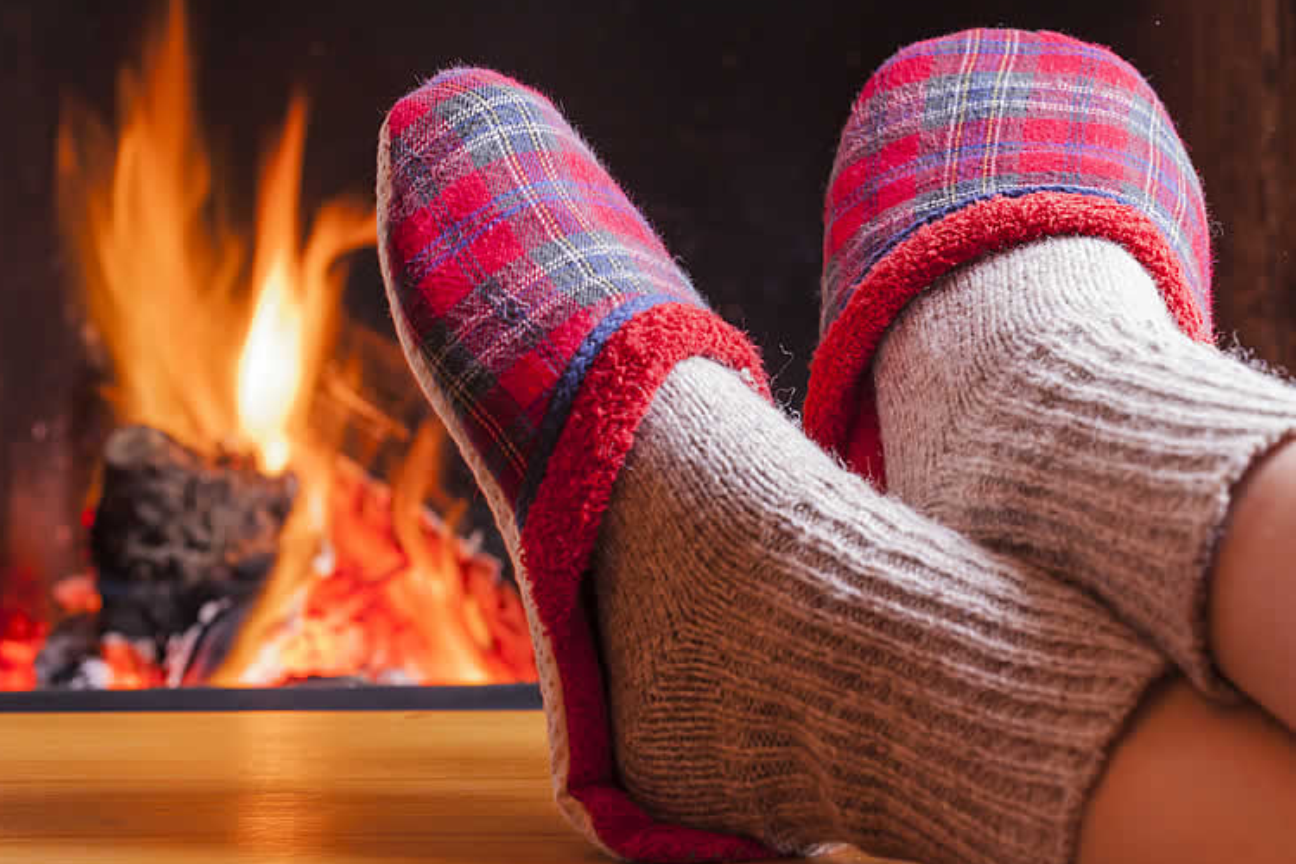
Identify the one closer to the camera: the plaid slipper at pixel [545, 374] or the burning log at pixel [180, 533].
The plaid slipper.
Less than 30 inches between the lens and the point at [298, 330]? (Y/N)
N.
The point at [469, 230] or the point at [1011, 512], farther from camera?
The point at [469, 230].
